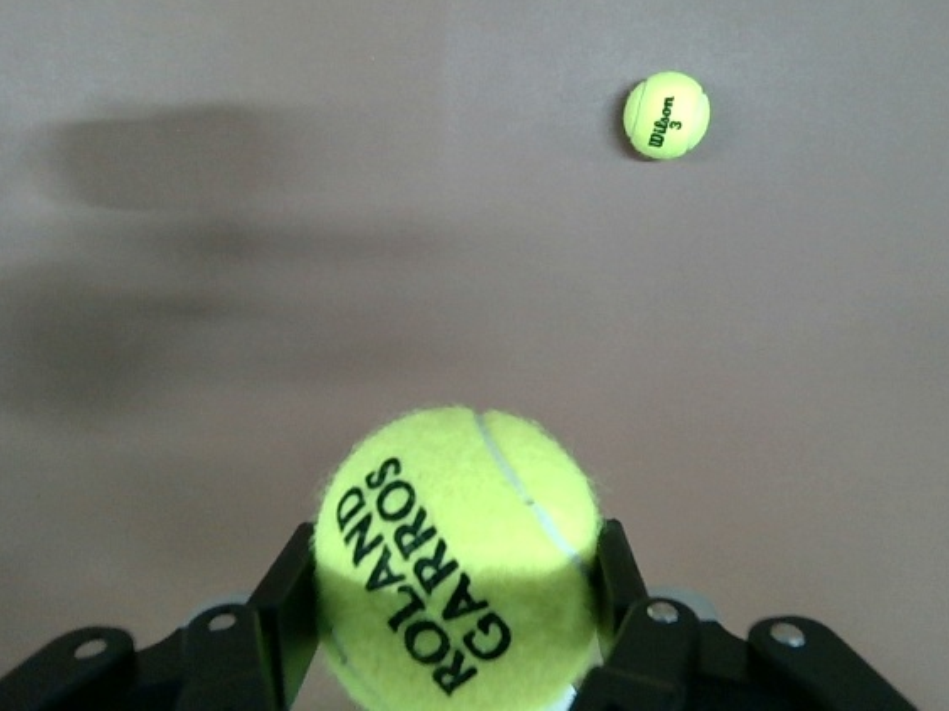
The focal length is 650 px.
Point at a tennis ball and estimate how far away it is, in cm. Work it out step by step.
Pixel: (459, 521)
Opposite edges: (316, 558), (594, 558)
Apparent size = 594 − 316 = 278 px
Actual size ≈ 5.7 cm
Distance = focal length × actual size / apparent size = 650 × 5.7 / 278 = 13.3 cm
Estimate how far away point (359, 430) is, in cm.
63.5
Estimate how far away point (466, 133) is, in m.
0.568
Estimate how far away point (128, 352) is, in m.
0.618
